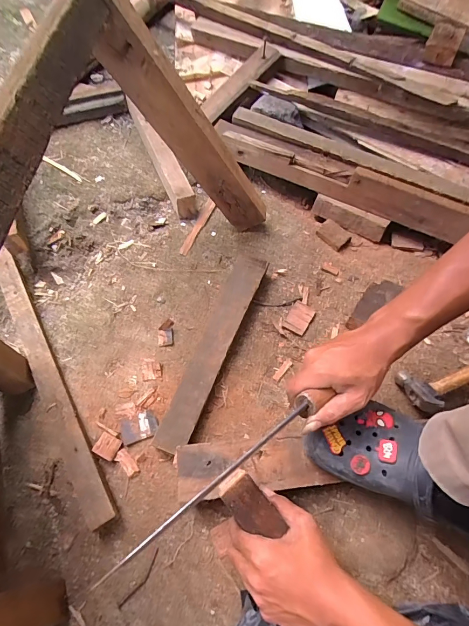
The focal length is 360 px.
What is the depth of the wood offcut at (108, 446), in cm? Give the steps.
Edges: (113, 435), (101, 458)
Actual size ≈ 3.7 cm
Size in the image = √((113 − 101)² + (458 − 435)²) = 26 px
Depth = focal length × actual size ÷ size in the image = 360 × 3.7 ÷ 26 = 51.2 cm
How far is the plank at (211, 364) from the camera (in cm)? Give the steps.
Edges: (255, 258), (165, 453)
Actual size ≈ 33.4 cm
Size in the image = √((255 − 165)² + (453 − 258)²) = 215 px
Depth = focal length × actual size ÷ size in the image = 360 × 33.4 ÷ 215 = 55.9 cm
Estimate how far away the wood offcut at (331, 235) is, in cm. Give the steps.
Edges: (319, 224), (347, 245)
Actual size ≈ 6.8 cm
Size in the image = √((347 − 319)² + (245 − 224)²) = 35 px
Depth = focal length × actual size ÷ size in the image = 360 × 6.8 ÷ 35 = 69.9 cm
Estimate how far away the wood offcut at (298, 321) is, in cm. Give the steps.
Edges: (306, 304), (290, 332)
Actual size ≈ 5.4 cm
Size in the image = √((306 − 290)² + (332 − 304)²) = 32 px
Depth = focal length × actual size ÷ size in the image = 360 × 5.4 ÷ 32 = 60.8 cm
